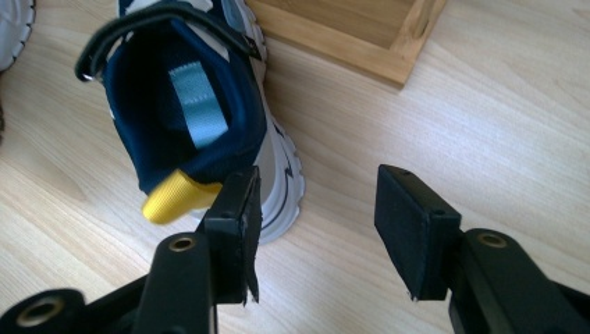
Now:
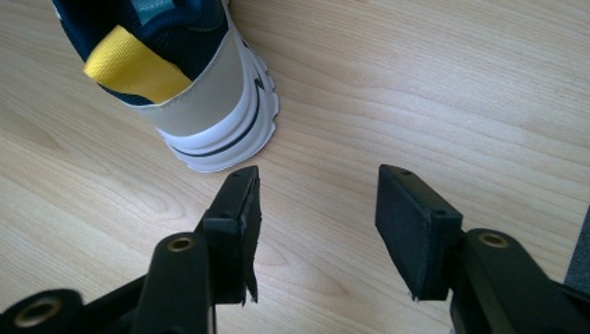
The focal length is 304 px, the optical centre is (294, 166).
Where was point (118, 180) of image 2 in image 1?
[141, 241]
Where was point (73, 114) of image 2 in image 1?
[103, 169]
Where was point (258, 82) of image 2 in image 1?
[287, 171]
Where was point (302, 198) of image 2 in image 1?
[319, 284]
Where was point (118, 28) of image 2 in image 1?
[176, 172]
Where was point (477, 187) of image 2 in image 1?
hidden
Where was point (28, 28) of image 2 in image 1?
[69, 78]
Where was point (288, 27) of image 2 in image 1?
[319, 109]
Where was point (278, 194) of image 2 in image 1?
[296, 276]
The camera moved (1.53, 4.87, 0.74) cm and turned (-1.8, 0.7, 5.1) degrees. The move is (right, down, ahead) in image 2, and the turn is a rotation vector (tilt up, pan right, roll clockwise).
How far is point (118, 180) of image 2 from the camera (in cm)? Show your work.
In image 1: (141, 241)
Lens distortion: small
Corrected for the turn = (141, 241) rotated by (1.8, -0.7, -5.1) degrees = (144, 245)
Parallax in y = 245 − 180 = 65 px
Pixels from centre = 245 − 166 = 79 px
Depth = (focal length × move down − pixels from centre × move ahead) / parallax = (304 × 4.87 − 79 × 0.74) / 65 = (1480.48 − 58.46) / 65 = 1422.02 / 65 = 21.9 cm
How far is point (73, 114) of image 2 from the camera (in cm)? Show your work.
In image 1: (103, 169)
Lens distortion: small
Corrected for the turn = (103, 169) rotated by (1.8, -0.7, -5.1) degrees = (99, 177)
Parallax in y = 177 − 114 = 63 px
Pixels from centre = 177 − 166 = 11 px
Depth = (focal length × move down − pixels from centre × move ahead) / parallax = (304 × 4.87 − 11 × 0.74) / 63 = (1480.48 − 8.14) / 63 = 1472.34 / 63 = 23.4 cm
